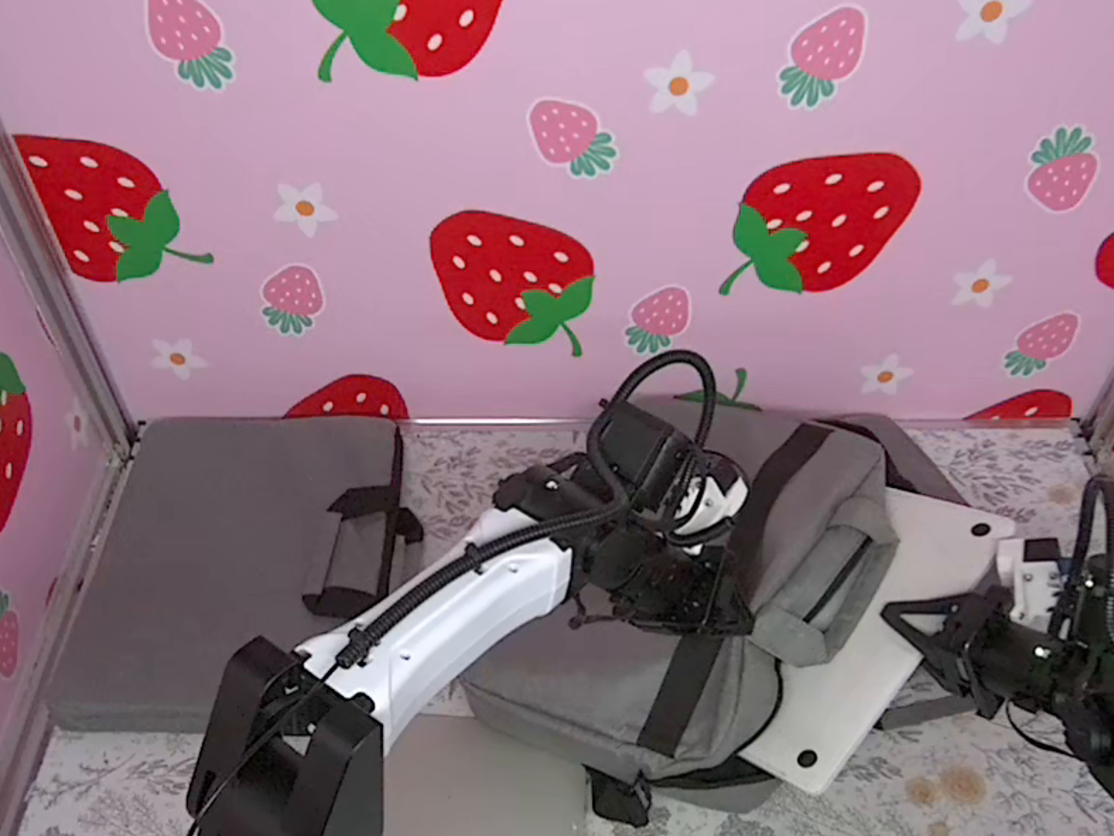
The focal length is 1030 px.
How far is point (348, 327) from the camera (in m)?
1.17
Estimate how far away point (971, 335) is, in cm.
117.5
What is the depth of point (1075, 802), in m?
0.94
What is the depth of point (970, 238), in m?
1.09
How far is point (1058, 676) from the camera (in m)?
0.76
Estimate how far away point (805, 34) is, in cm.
92.1
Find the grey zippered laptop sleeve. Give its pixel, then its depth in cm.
(205, 526), 108.8 cm
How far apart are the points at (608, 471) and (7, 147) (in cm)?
70.6
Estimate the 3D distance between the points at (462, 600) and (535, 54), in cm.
58.5
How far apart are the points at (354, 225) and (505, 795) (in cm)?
59.3
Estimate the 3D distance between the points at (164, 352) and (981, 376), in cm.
95.9
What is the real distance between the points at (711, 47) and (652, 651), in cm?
54.6
